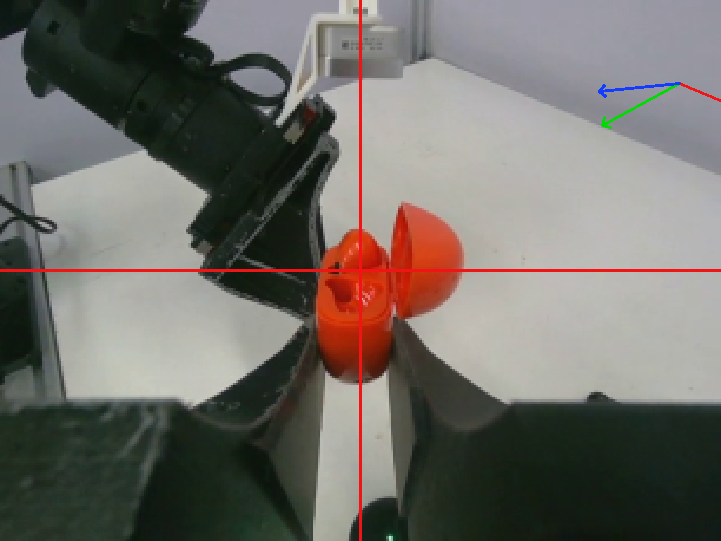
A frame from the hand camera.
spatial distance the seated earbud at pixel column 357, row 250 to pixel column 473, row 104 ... 632 millimeters
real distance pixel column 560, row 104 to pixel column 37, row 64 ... 676 millimeters
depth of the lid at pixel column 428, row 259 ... 107 millimeters
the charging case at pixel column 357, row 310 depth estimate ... 115 millimeters
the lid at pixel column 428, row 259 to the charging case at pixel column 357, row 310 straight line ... 23 millimeters
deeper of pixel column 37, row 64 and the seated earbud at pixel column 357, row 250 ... pixel column 37, row 64
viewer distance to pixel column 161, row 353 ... 373 millimeters
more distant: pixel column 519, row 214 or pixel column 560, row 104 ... pixel column 560, row 104
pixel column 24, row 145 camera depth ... 628 millimeters
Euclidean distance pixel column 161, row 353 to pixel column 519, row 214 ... 384 millimeters
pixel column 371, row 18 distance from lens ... 202 millimeters
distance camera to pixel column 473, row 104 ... 680 millimeters
